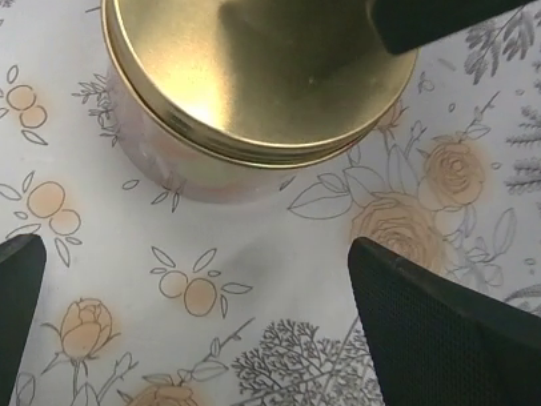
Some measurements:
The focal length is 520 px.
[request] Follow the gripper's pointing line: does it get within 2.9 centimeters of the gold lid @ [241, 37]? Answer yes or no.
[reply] no
